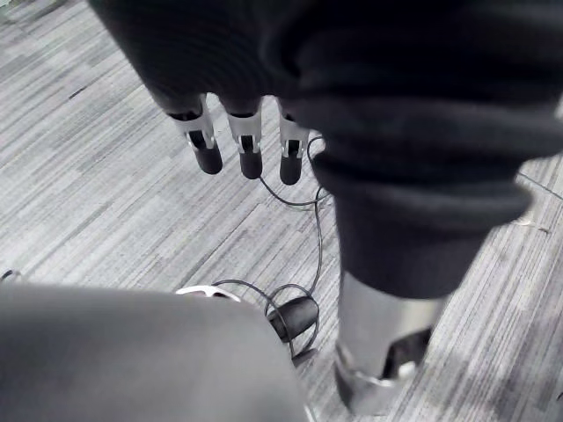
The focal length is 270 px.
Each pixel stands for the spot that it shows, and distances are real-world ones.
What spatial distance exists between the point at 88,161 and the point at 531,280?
1087 mm

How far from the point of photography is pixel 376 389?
0.140 meters

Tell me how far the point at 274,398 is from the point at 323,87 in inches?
8.70

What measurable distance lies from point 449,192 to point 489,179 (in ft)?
0.041

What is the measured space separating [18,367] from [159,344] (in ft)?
0.228

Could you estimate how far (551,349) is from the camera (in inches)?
20.76

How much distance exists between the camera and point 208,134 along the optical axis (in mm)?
148

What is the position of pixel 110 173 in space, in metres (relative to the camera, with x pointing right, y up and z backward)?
(-0.442, 0.119, -0.668)

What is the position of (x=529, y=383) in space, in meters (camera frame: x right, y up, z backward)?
(0.467, -0.313, -0.505)

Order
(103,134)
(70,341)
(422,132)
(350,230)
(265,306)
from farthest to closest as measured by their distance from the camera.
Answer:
(103,134) → (265,306) → (70,341) → (350,230) → (422,132)

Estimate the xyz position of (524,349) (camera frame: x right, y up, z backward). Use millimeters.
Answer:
(475, -256, -527)

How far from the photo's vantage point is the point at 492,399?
495mm

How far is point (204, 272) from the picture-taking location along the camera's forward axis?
57.6 cm

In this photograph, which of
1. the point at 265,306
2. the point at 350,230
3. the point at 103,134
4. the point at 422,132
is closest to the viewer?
the point at 422,132

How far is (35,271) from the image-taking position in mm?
574

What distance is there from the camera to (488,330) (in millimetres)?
541

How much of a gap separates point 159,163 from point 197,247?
0.837 feet

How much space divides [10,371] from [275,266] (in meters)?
0.467

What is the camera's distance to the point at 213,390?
7.07 inches

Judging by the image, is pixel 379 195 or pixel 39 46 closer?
pixel 379 195

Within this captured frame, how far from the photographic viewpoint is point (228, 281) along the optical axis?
57.0 centimetres

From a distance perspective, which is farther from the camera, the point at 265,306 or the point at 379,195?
the point at 265,306

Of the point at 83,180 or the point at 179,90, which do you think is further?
the point at 83,180
